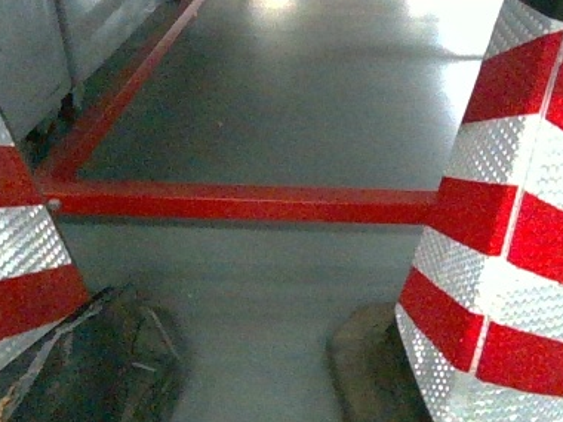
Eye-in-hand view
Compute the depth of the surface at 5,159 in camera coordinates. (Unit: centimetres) approx. 56.0 centimetres
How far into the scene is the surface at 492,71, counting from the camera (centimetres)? approx. 51.4 centimetres
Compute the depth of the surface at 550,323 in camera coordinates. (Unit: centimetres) approx. 54.5 centimetres
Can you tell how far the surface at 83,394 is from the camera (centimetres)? approx. 8.4 centimetres
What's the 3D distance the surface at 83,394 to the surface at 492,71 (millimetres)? approx. 503 millimetres
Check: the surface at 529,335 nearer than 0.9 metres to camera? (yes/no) yes
